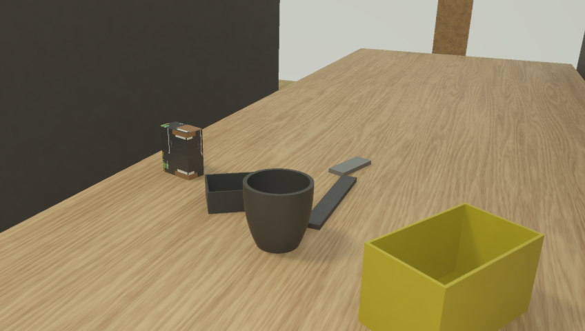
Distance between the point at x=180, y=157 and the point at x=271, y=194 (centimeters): 23.4 cm
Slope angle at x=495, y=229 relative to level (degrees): 90°
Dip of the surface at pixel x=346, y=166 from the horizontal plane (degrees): 1°
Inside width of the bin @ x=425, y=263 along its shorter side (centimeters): 6.7 cm
